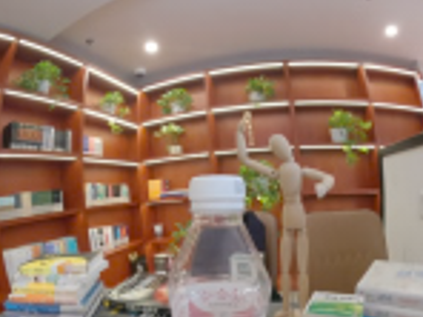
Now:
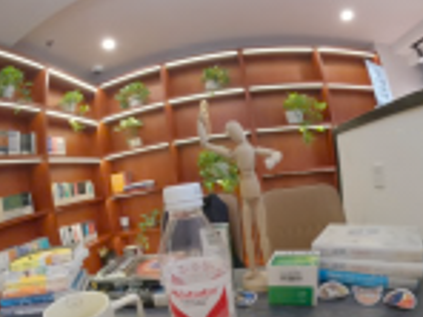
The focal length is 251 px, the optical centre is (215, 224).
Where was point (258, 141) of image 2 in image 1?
[302, 159]
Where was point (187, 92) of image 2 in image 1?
[230, 102]
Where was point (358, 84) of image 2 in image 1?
[404, 104]
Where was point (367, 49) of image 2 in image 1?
[411, 68]
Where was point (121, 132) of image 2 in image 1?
[161, 138]
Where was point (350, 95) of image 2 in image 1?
[394, 116]
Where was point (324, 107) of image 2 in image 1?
[369, 126]
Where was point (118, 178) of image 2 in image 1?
[155, 184]
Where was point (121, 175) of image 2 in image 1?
[158, 181]
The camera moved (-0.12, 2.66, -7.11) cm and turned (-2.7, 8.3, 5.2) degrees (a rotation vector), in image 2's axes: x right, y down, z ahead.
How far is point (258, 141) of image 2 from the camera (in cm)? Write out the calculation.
In image 1: (302, 159)
Lens distortion: too large to triangulate
Depth by eye ≈ 228.8 cm
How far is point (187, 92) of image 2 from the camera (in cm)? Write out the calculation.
In image 1: (230, 102)
Lens distortion: too large to triangulate
Depth by eye ≈ 227.8 cm
